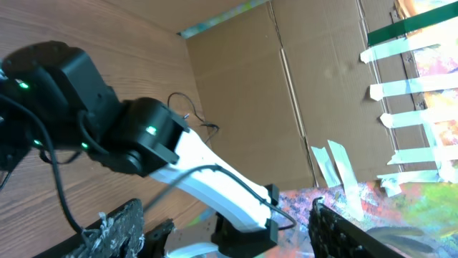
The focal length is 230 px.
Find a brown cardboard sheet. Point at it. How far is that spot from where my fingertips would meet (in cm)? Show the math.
Where the fingertips would meet: pixel (227, 211), depth ≈ 9.5 cm
Brown cardboard sheet: pixel (234, 50), depth ≈ 107.3 cm
Ahead = object depth - fingertip depth = 107.3 - 9.5 = 97.8 cm
Right of the fingertips ≈ 2.2 cm
Down from the fingertips ≈ -39.7 cm
Total distance = sqrt(ahead^2 + right^2 + down^2) = sqrt(97.8^2 + 2.2^2 + (-39.7)^2) = 105.6 cm
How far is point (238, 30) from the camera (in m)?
1.057
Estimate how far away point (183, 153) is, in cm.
27.9
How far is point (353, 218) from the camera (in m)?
0.945
